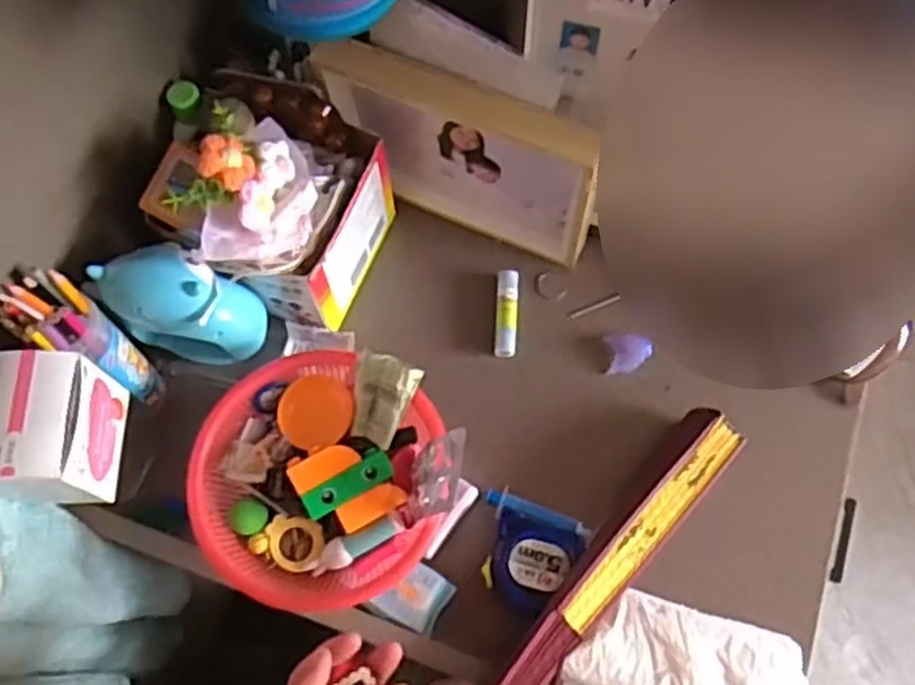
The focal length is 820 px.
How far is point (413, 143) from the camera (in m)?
0.616
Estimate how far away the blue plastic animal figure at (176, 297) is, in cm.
61.0
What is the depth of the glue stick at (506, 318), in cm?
67.2
